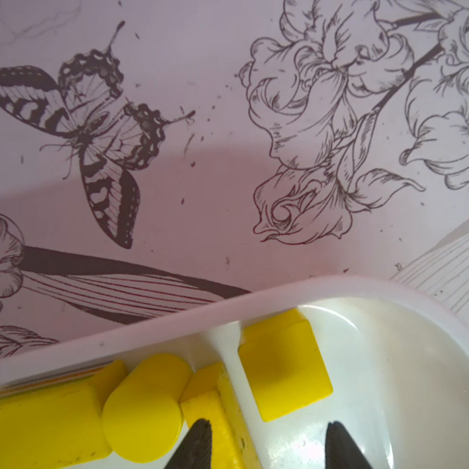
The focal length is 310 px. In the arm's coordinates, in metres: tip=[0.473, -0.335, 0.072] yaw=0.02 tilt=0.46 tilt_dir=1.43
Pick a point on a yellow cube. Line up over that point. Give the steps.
Yellow cube: at (280, 355)
Spot straight below the gripper: (266, 404)
Offset right in the image ≈ 0.005 m
Offset up in the image ≈ 0.018 m
Image right, in the arm's axes = (cos(yaw), sin(yaw)) = (cos(0.02), sin(0.02)) = (1.000, 0.020)
Image up, in the arm's axes = (-sin(yaw), cos(yaw)) = (-0.020, 1.000)
Move = offset right × image right + offset up × image up = 0.005 × (1.000, 0.020) + 0.018 × (-0.020, 1.000) = (0.005, 0.018) m
Target = tip + move = (0.473, -0.335) + (0.005, 0.018) = (0.478, -0.317) m
Distance to move = √(0.005² + 0.018²) = 0.019 m
Lined up already (within 0.02 m)? 0.019 < 0.02, so yes
